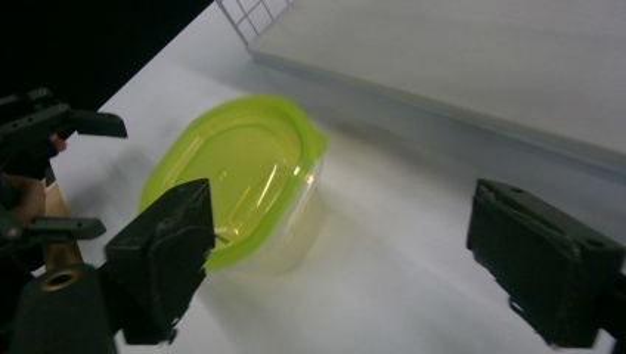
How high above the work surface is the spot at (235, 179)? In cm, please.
5.3 cm

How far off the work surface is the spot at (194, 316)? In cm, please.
0.0 cm

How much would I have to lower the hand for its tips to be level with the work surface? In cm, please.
7.3 cm

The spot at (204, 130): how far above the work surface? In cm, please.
5.9 cm

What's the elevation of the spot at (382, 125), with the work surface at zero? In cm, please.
0.0 cm

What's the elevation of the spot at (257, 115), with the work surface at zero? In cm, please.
5.7 cm

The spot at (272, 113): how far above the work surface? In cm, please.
5.8 cm

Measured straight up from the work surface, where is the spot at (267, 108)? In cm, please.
5.9 cm

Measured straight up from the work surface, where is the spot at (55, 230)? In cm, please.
5.5 cm

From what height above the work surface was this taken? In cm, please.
16.7 cm

